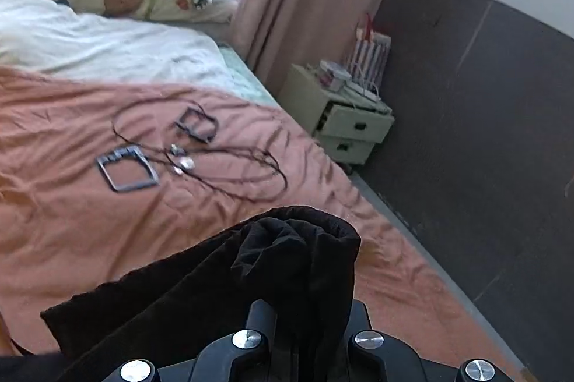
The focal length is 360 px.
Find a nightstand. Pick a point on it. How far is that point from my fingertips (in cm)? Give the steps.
Where the fingertips would meet: at (301, 268), depth ≈ 13.1 cm
Nightstand: at (347, 124), depth ≈ 160.9 cm
Ahead = object depth − fingertip depth = 160.9 − 13.1 = 147.8 cm
Right of the fingertips ≈ 20.6 cm
Down from the fingertips ≈ -26.2 cm
Distance = √(ahead² + right² + down²) = √(147.8² + 20.6² + (-26.2)²) = 151.5 cm
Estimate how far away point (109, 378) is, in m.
0.062
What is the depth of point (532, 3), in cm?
114.7
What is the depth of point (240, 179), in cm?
67.2
